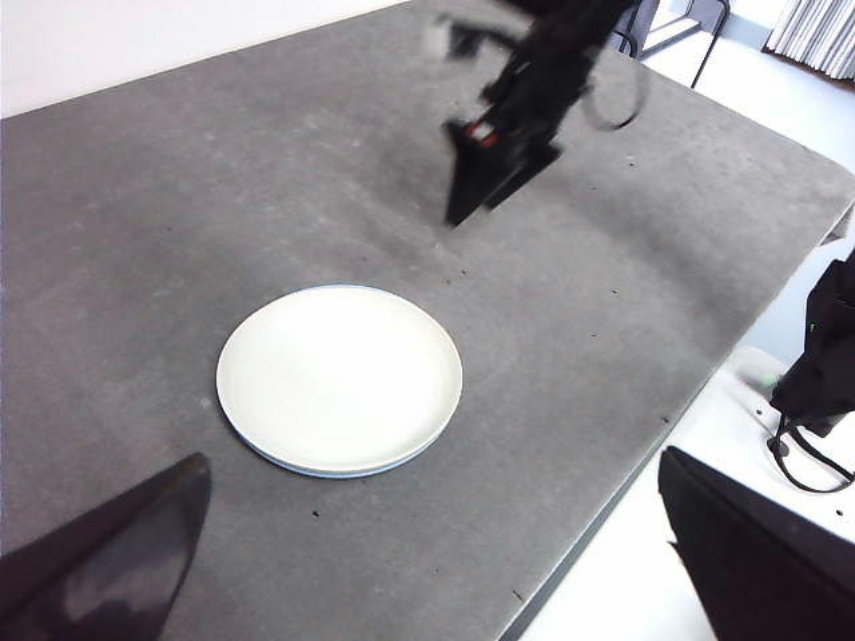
Prompt: Is the white plate at (337,378) sitting left or right of the fingertips? Tell me briefly.
Response: Pretty sure it's left.

Prompt: Robot, how far forward along the approach axis is the white plate at (337,378) from your fingertips (centimeters)? Tell me briefly.
Response: That'd be 37.7 cm.

